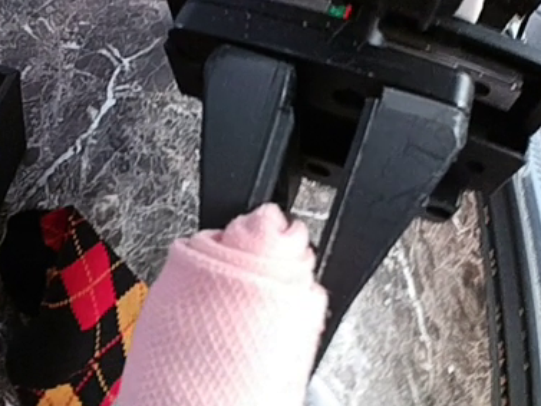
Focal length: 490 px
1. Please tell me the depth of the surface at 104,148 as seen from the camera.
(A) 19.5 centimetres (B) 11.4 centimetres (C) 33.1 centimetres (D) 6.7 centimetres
C
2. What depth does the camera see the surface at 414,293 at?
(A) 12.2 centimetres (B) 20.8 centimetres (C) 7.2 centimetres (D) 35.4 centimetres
D
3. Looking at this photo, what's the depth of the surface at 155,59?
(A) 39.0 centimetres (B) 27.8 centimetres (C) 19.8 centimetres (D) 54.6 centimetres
A
